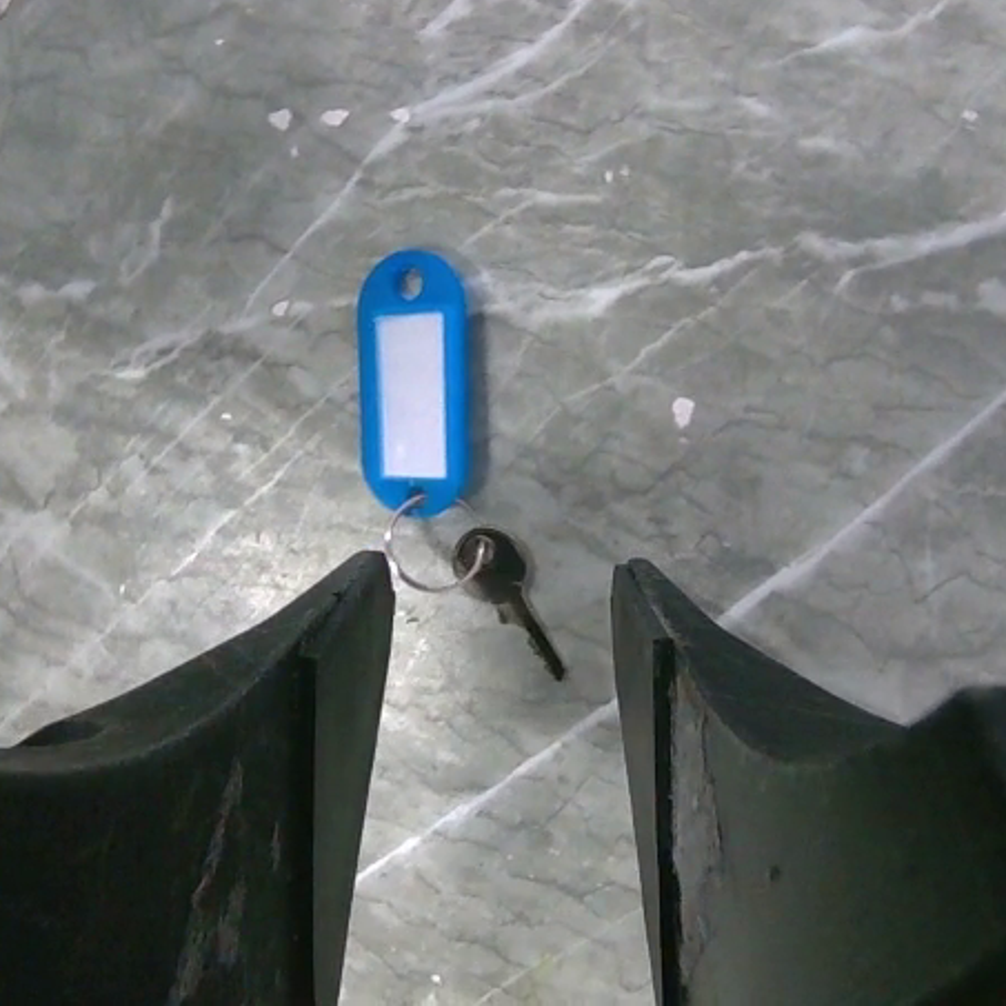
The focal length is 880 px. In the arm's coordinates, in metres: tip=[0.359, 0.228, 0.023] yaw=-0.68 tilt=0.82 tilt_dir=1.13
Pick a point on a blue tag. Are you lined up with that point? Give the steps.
Blue tag: pixel (411, 296)
Where the gripper would land if it went straight down: (534, 550)
Gap right in the image ≈ -0.024 m
Gap up in the image ≈ 0.047 m
Image right, in the arm's axes = (cos(yaw), sin(yaw)) = (cos(-0.68), sin(-0.68)) = (0.778, -0.629)
Image up, in the arm's axes = (-sin(yaw), cos(yaw)) = (0.629, 0.778)
Move = gap right * image right + gap up * image up = -0.024 * (0.778, -0.629) + 0.047 * (0.629, 0.778) = (0.011, 0.052) m
Goal = tip + move = (0.359, 0.228) + (0.011, 0.052) = (0.370, 0.280) m
Distance to move = sqrt(0.011^2 + 0.052^2) = 0.053 m
Lined up (within 0.02 m)? 0.053 >= 0.02, so no
